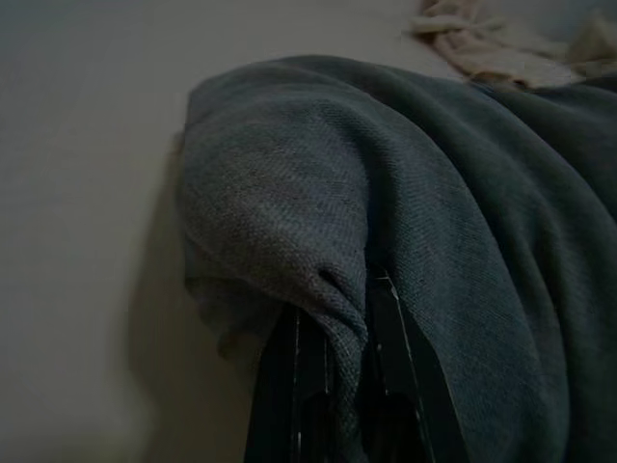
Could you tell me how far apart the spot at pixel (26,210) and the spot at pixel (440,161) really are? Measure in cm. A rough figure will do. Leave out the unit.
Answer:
26
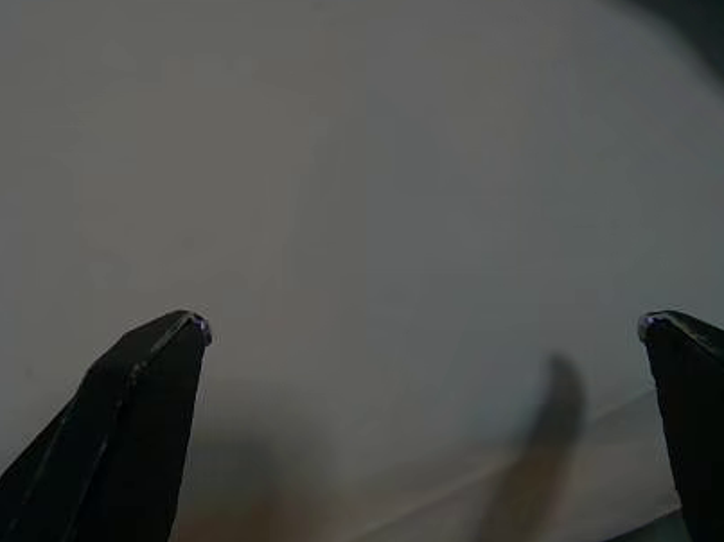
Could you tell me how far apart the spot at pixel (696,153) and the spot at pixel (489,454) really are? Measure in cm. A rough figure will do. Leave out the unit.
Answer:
8
